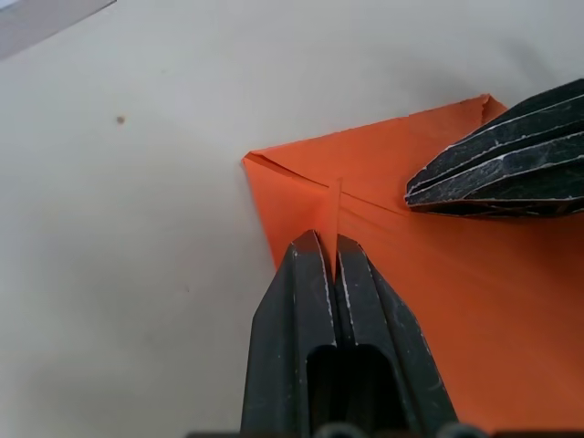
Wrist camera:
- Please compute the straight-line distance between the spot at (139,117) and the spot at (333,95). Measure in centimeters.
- 7.5 cm.
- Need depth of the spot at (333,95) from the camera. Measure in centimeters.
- 14.2 cm.
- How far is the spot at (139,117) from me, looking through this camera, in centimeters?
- 13.2 cm.
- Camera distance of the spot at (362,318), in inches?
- 2.5 in.
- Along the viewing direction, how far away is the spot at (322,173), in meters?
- 0.117 m.
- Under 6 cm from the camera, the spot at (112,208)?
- No.
